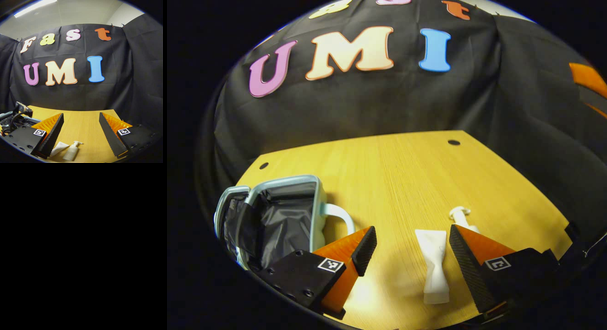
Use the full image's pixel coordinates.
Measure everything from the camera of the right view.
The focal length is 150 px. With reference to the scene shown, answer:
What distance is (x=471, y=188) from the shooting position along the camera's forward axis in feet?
1.082

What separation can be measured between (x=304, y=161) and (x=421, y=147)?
447mm

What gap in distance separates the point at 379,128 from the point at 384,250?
557mm

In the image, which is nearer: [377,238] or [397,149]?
[377,238]

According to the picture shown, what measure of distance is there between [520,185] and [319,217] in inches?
20.72

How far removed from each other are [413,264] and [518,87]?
0.948 m

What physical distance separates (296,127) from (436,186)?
0.637 metres

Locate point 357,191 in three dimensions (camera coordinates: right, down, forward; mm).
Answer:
(-76, 74, 356)

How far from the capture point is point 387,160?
1.537 feet

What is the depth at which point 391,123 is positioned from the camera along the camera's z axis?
64.3cm

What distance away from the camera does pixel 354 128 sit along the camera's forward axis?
62.5cm

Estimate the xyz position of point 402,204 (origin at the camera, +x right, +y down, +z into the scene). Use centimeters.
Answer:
(3.3, 9.8, 31.2)

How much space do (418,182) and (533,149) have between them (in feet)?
2.585

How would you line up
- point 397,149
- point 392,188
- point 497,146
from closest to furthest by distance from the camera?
point 392,188 < point 397,149 < point 497,146

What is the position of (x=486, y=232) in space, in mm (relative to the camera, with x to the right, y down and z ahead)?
(194, 156, 214)

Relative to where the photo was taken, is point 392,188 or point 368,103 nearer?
point 392,188

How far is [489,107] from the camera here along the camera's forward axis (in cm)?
59.0

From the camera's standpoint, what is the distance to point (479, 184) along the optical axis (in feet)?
1.102

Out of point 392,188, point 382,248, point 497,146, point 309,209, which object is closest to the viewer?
point 382,248

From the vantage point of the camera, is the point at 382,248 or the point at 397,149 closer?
the point at 382,248

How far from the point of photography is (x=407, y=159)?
46.7cm

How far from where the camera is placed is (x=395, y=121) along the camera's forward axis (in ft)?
2.089

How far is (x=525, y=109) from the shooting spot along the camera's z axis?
462 mm
